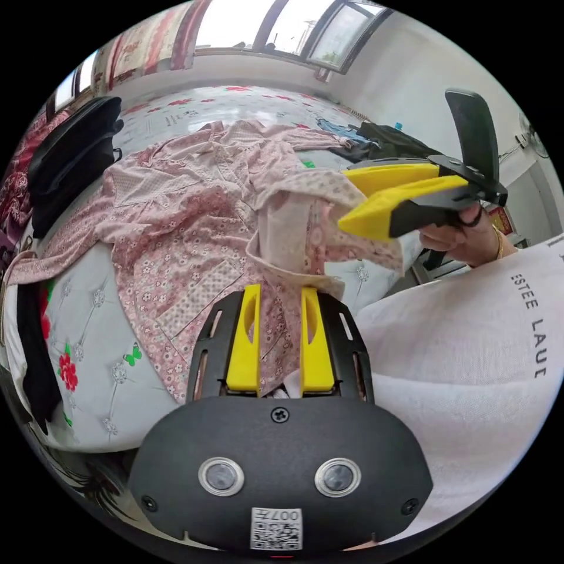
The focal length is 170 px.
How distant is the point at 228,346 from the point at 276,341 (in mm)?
209

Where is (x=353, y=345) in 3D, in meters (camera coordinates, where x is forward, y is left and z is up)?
(0.078, -0.035, -0.030)

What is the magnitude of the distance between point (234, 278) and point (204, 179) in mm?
282

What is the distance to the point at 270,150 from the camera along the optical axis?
43.6cm

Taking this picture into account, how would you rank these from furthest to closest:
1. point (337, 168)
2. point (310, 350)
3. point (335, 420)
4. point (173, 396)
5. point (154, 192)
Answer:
point (337, 168) > point (154, 192) > point (173, 396) > point (310, 350) > point (335, 420)

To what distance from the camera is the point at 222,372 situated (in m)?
0.063

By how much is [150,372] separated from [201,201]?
33.8 centimetres

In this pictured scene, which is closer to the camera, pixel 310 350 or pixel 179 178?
pixel 310 350

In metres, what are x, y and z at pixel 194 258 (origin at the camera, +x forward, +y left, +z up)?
(0.287, 0.174, 0.056)

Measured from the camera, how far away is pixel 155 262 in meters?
0.266

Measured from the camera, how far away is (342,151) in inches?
21.81

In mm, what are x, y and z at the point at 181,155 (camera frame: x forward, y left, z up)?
(340, 310, 393)

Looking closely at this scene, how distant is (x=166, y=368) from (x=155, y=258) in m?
0.207

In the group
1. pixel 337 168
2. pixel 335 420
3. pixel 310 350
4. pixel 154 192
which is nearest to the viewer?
pixel 335 420

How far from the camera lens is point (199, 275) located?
28.7 cm

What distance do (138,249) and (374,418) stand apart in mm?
406

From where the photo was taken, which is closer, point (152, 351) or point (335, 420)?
point (335, 420)

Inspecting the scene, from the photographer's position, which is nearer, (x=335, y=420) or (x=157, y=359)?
(x=335, y=420)

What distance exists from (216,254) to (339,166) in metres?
0.567

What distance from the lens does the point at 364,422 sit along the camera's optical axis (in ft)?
0.138

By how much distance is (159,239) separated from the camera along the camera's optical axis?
272mm

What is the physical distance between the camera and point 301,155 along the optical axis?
47.2 centimetres

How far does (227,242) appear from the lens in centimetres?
31.0
